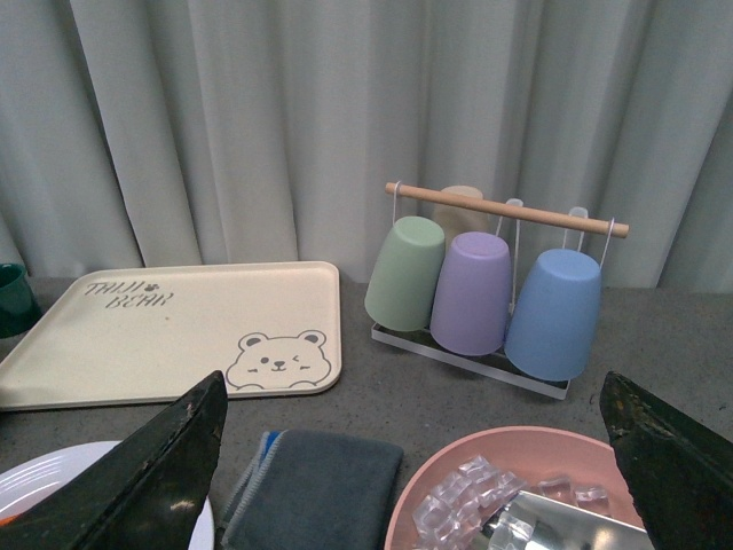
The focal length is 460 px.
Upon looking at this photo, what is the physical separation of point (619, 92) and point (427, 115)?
0.759ft

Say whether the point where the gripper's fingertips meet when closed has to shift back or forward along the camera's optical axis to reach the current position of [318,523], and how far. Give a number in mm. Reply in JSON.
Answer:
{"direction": "forward", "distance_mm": 242}

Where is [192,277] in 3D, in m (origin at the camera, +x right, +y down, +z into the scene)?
(-0.261, -0.004, 0.683)

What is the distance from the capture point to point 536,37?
0.533 meters

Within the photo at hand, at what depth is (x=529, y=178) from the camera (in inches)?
25.09

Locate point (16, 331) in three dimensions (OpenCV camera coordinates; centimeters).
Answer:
(-45.2, 6.6, 58.3)

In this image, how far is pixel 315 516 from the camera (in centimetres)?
34.7

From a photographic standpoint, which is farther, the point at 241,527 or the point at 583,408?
the point at 583,408

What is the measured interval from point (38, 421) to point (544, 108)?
26.85 inches

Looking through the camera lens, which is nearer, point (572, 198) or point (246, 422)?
point (246, 422)

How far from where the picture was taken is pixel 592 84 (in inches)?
20.99

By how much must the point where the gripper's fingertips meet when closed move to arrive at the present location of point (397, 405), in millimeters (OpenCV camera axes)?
(24, 106, 370)

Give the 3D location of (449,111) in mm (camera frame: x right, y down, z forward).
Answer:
(104, -214, 576)

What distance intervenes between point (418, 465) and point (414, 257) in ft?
0.632

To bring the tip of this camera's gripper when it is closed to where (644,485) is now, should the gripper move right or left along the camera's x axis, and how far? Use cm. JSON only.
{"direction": "right", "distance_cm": 4.5}

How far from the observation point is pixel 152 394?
0.484m

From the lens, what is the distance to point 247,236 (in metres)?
0.662

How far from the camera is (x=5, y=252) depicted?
2.194ft

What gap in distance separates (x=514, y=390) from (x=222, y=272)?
1.465 feet

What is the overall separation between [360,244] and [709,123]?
1.486 feet

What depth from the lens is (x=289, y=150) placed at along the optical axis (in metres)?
0.605

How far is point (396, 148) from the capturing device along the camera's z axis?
1.896 feet

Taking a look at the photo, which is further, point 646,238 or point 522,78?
point 646,238

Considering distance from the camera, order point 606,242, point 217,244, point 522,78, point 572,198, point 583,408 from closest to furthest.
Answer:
1. point 606,242
2. point 583,408
3. point 522,78
4. point 572,198
5. point 217,244

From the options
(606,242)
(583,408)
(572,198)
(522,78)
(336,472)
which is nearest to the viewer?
(336,472)

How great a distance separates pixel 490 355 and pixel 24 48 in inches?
24.60

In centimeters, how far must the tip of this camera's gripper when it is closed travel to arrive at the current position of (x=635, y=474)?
4.9
